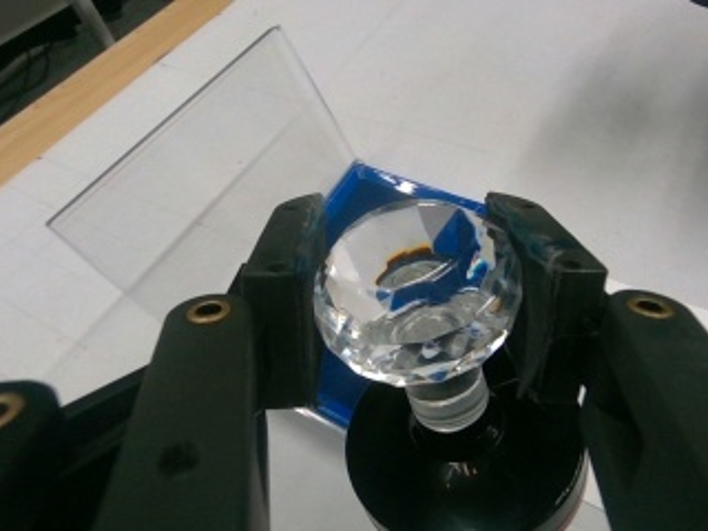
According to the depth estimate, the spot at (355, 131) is three hundred twenty-one millimetres from the camera.
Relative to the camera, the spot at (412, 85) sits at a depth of three hundred forty-one millimetres.
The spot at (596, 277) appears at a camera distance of seventy-six millimetres.
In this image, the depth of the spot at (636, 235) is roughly two hundred forty-three millimetres.
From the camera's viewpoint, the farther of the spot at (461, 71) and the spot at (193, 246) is the spot at (461, 71).
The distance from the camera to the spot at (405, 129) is three hundred fifteen millimetres.
